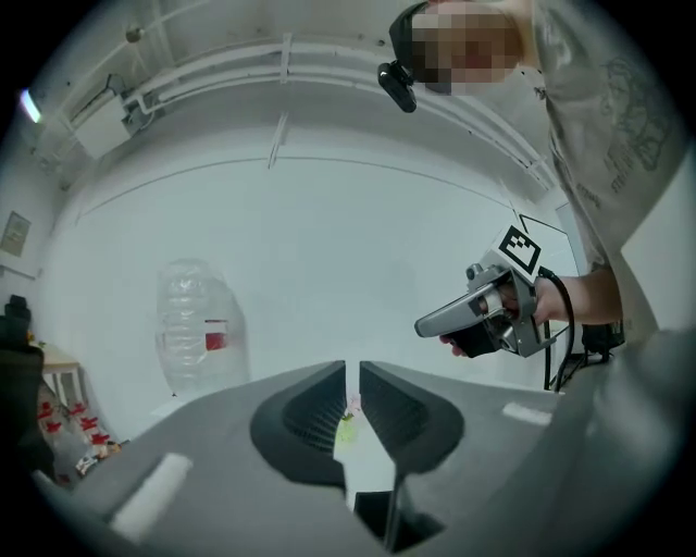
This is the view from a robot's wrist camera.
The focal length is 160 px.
So how far away from us is the point at 356,425 in this picture in mm? Say it as you would aloud.
=> four hundred twenty-nine millimetres
Tell me the depth offset from the point at 276,270 to the point at 449,149. (in mm) Say it as you would aloud.
=> five hundred ninety-three millimetres
Compare the depth of the point at 302,214 and the point at 235,252. Which is farther?
=> the point at 302,214
